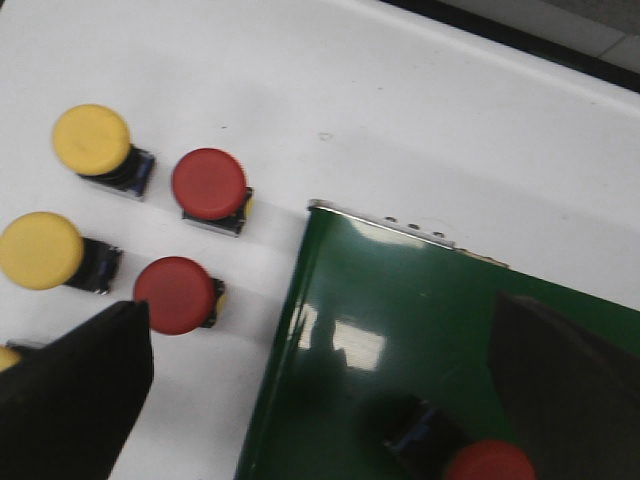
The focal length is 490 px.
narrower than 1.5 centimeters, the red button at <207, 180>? Nope
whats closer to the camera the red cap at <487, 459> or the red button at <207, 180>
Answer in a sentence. Weighing the red cap at <487, 459> against the red button at <207, 180> for camera distance, the nearer is the red cap.
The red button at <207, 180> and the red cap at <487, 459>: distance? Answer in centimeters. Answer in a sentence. distance from the red button at <207, 180> to the red cap at <487, 459> is roughly 17.7 centimeters
